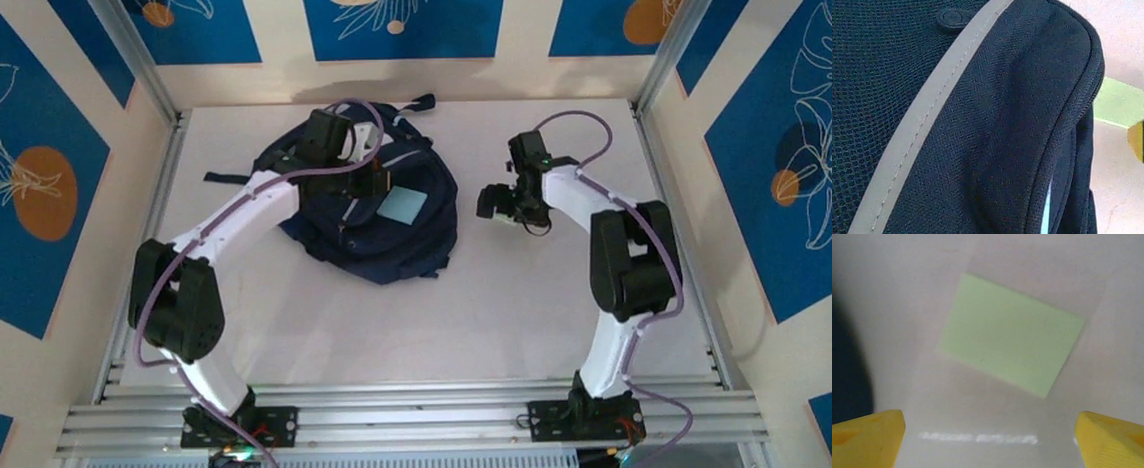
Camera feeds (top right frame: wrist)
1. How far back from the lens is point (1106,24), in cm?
37.8 centimetres from the camera.
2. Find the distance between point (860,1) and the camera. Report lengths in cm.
17.1 centimetres or so.
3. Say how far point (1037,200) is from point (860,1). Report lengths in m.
Just about 0.135 metres.
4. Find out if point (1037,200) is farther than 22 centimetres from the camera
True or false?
False
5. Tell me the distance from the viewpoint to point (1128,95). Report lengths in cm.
Its depth is about 36.5 centimetres.
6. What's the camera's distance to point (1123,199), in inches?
It's about 12.8 inches away.
